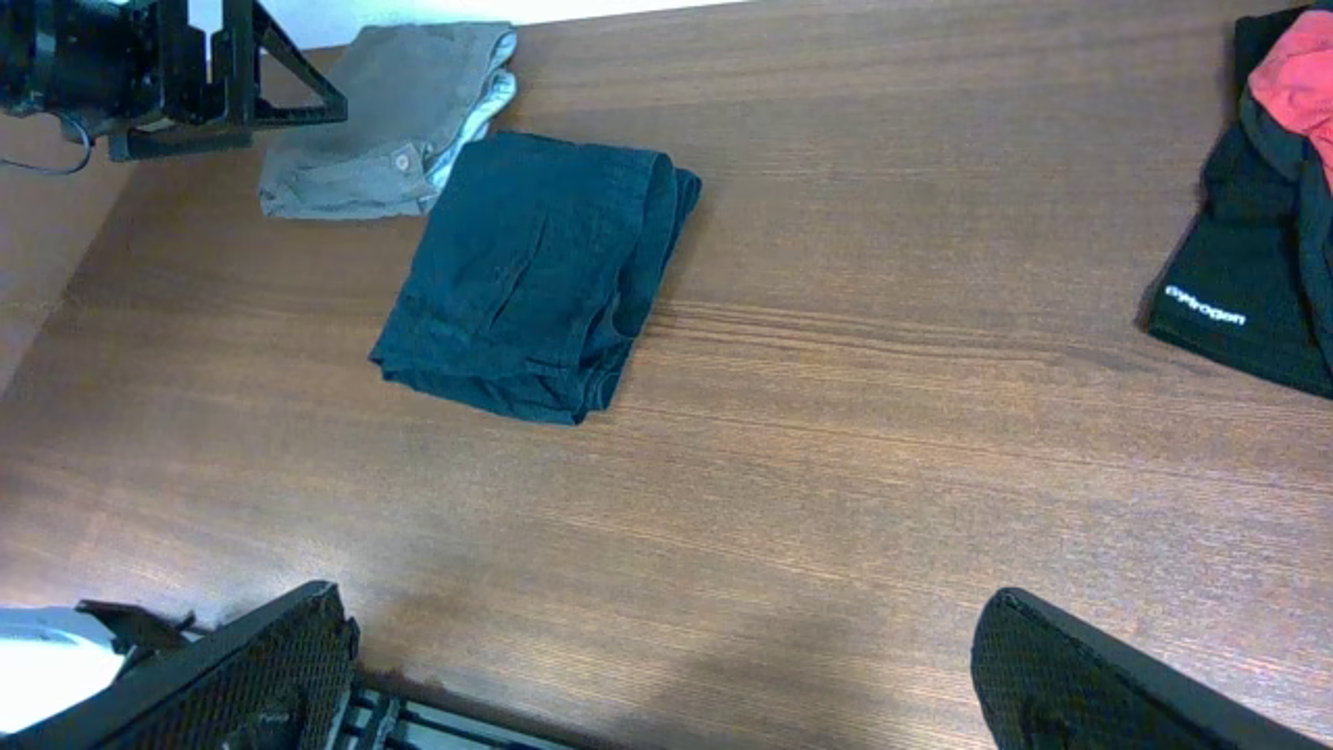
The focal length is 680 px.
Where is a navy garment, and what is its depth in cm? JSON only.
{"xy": [557, 217], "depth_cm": 64.0}
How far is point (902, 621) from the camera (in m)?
0.45
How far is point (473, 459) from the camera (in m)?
0.60
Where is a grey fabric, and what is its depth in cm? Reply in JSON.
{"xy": [359, 167], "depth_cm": 72.3}
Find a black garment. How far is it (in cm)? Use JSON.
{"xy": [1234, 313], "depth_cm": 46.8}
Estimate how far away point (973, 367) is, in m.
0.51
